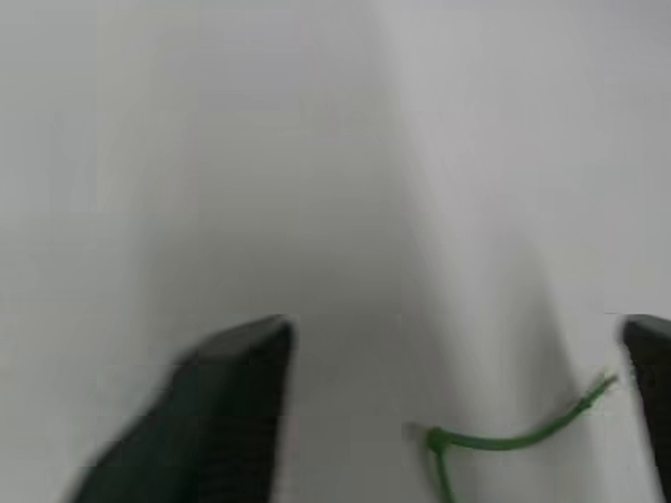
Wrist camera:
Depth of the bare green stem at [506, 443] from the viewer (centimetres)? Answer: 12.1 centimetres
Find the depth of point [84, 102]. In centimetres, please. Answer: 11.5 centimetres
At what distance from the camera does point [479, 249] appear (centimetres)? Answer: 13.6 centimetres
Find the depth of point [102, 135]. In centimetres, please. Answer: 11.4 centimetres
What is the distance between the camera and point [111, 165] (centimetres)? Answer: 11.3 centimetres
Guess how far point [486, 438] is from the lens. In centimetres, please. Answer: 12.0 centimetres
